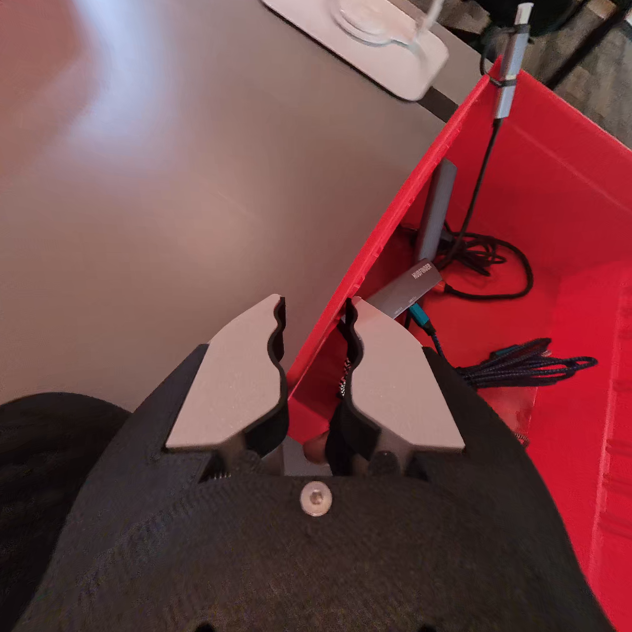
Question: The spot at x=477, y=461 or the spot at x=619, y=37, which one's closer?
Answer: spot at x=477, y=461

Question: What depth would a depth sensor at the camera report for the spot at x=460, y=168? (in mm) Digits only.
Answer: 243

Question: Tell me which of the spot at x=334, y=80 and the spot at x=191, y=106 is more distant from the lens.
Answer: spot at x=334, y=80

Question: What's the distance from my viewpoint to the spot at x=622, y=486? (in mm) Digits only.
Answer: 166

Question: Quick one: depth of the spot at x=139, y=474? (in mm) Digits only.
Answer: 57

